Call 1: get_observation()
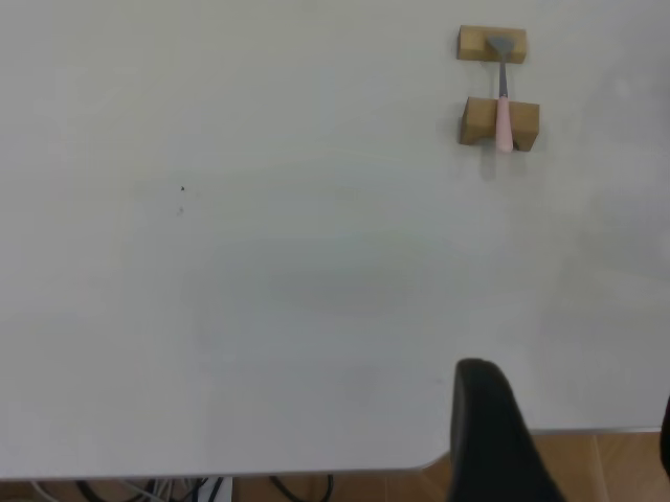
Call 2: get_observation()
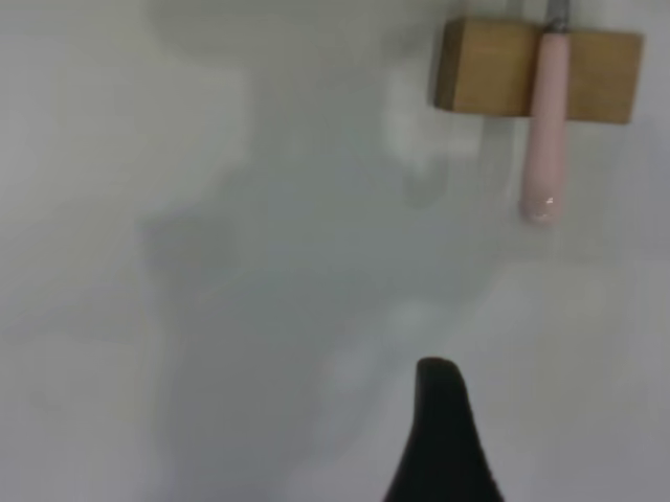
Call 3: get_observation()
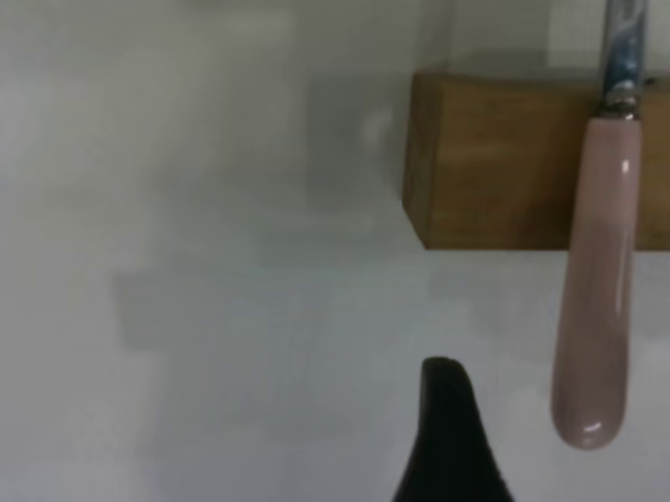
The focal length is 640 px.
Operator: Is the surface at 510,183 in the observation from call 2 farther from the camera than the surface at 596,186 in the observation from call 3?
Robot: yep
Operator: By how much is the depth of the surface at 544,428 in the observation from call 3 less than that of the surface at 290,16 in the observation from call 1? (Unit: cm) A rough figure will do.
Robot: 41
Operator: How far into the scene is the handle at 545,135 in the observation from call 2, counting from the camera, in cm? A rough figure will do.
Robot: 21
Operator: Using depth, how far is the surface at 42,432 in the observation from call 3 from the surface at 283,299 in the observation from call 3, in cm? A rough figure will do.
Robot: 8
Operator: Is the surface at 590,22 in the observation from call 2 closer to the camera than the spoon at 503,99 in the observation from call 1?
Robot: yep
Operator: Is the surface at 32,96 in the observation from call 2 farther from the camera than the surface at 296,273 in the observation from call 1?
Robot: nope
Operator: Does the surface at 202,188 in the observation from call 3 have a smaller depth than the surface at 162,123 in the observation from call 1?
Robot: yep
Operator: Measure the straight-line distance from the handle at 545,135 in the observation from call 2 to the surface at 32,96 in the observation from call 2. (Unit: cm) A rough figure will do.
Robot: 18
